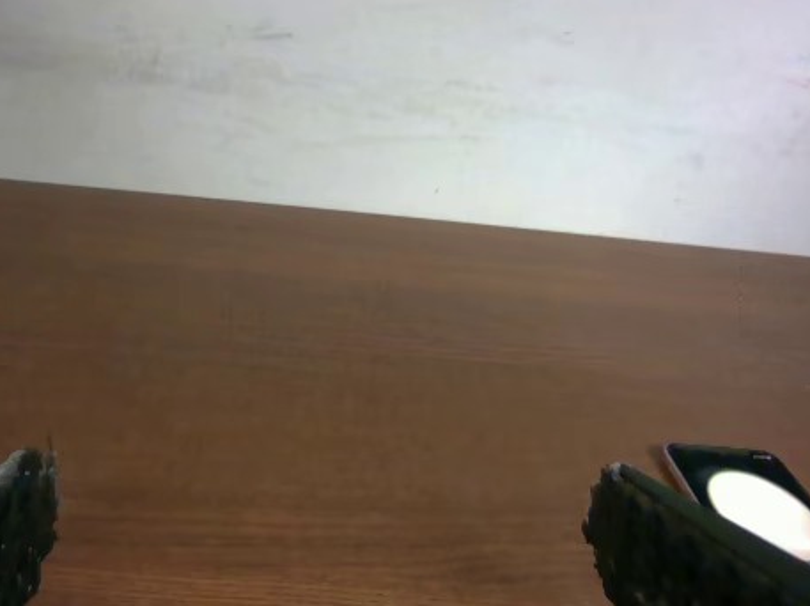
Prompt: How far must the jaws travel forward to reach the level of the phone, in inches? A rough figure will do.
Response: 7 inches

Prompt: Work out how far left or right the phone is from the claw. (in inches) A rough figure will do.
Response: right 9 inches

